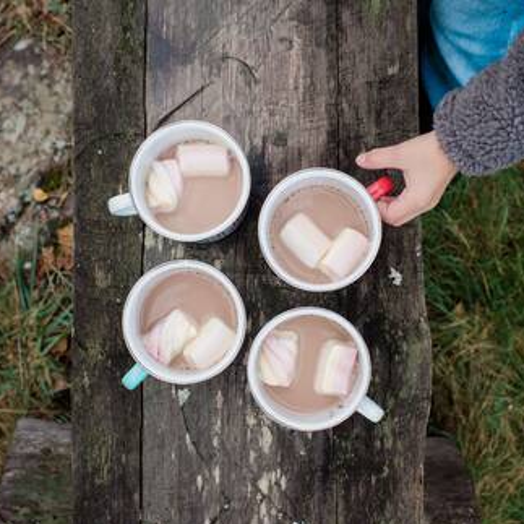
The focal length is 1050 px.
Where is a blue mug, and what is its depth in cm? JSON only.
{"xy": [138, 331], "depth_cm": 78.2}
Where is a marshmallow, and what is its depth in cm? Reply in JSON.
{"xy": [279, 359], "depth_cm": 78.0}
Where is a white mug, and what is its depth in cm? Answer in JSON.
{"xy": [154, 153], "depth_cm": 78.8}
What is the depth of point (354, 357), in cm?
78.0
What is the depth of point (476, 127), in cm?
75.1
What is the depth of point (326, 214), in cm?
80.9
